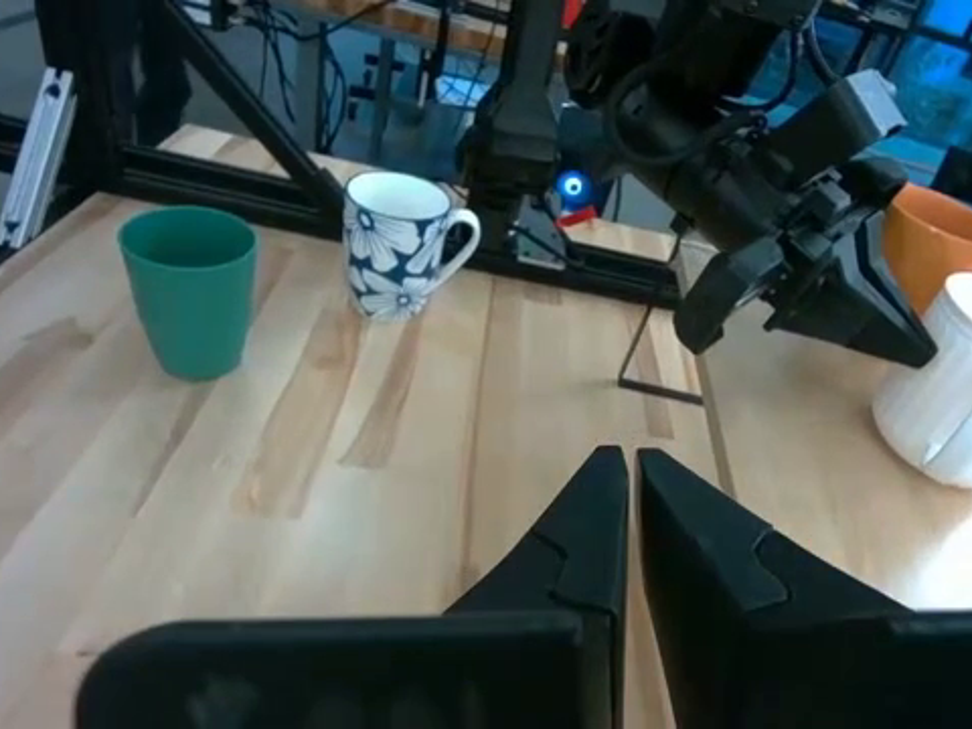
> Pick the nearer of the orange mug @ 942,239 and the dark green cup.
Closer: the orange mug
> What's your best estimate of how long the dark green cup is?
11.8 centimetres.
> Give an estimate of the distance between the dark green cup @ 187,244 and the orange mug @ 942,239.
~48.8 centimetres
